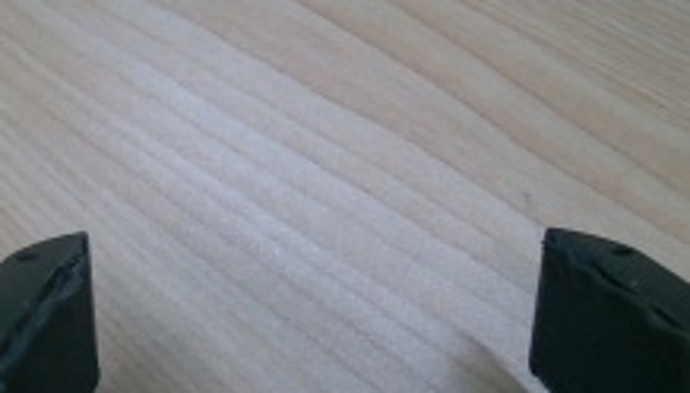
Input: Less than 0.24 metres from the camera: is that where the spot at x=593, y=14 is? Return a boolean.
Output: True
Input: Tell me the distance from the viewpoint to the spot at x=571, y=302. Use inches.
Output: 3.5 inches
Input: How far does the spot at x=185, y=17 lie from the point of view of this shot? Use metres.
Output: 0.151 metres
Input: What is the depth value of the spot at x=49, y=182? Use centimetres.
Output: 12.3 centimetres
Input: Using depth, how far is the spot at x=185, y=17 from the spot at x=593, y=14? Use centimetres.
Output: 9.4 centimetres
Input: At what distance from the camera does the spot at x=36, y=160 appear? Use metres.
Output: 0.125 metres
